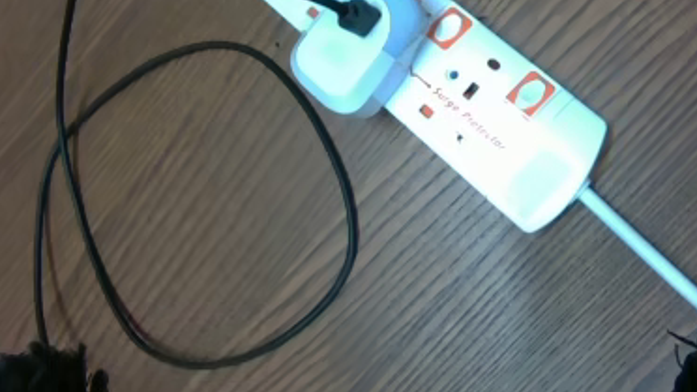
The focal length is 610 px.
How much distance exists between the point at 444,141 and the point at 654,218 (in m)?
0.109

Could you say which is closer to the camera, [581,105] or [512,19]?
[581,105]

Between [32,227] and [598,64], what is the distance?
0.389 meters

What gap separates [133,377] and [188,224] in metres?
0.108

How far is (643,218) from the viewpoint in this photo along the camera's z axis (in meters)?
0.292

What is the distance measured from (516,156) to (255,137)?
0.163 m

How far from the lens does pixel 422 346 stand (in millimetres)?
337

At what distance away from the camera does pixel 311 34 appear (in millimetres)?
296

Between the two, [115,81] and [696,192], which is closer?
[696,192]

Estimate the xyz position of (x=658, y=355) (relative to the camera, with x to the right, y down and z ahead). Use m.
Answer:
(0.151, 0.077, 0.291)

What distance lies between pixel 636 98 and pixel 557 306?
0.369 ft

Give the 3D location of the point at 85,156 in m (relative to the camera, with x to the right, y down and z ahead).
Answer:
(-0.180, -0.028, 0.426)

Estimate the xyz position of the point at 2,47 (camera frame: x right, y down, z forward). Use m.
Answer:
(-0.255, -0.110, 0.455)

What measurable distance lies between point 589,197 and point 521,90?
6.1 cm

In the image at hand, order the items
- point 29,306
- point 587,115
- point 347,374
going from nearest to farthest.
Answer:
point 587,115 < point 347,374 < point 29,306

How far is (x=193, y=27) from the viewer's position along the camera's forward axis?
392 mm

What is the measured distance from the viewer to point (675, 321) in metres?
0.288

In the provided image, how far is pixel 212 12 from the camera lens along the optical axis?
387mm

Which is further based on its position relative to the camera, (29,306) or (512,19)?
(29,306)

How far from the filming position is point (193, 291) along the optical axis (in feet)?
1.287

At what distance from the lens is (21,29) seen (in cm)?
44.9

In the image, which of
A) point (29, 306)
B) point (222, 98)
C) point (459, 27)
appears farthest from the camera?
point (29, 306)

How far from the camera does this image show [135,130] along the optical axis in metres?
0.409
